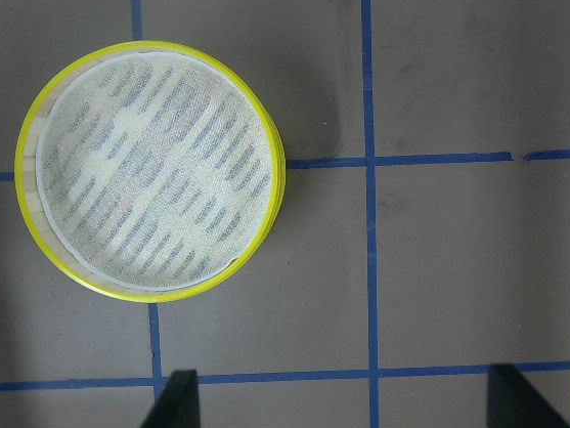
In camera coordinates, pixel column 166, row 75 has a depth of 16.2 in.
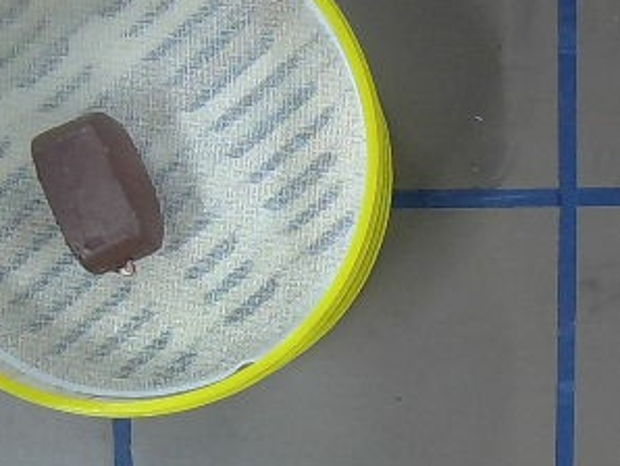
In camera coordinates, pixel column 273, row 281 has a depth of 17.2 in.
